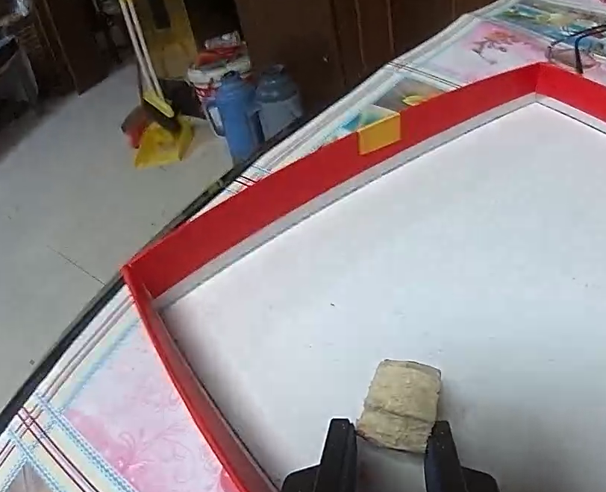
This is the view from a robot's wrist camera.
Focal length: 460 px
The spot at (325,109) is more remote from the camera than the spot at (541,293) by 0.120 m.
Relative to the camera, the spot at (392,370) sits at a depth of 0.122 m.
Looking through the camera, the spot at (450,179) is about 0.205 m away.
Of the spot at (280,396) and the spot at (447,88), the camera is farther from the spot at (447,88).
